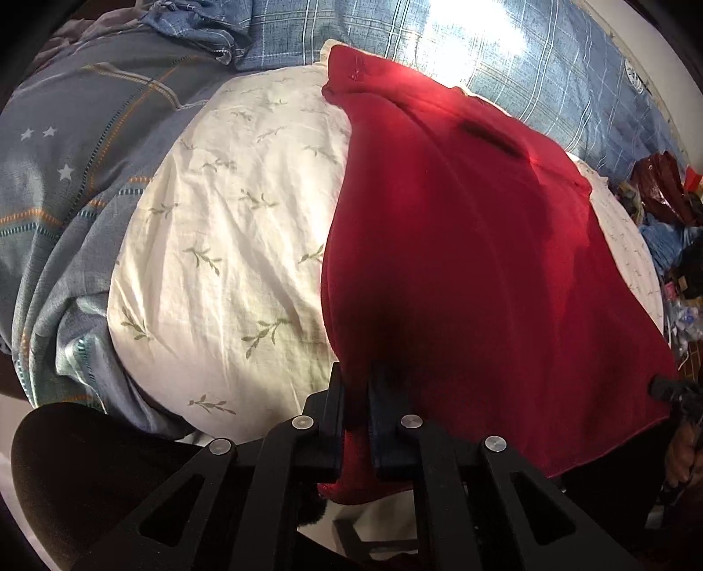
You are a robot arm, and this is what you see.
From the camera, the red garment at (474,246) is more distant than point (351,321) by 30 millimeters.
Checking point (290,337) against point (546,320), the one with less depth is point (290,337).
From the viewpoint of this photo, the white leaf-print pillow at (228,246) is 140 millimeters away.
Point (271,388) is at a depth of 123 millimeters.
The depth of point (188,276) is 129 millimeters.
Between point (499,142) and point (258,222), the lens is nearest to point (258,222).
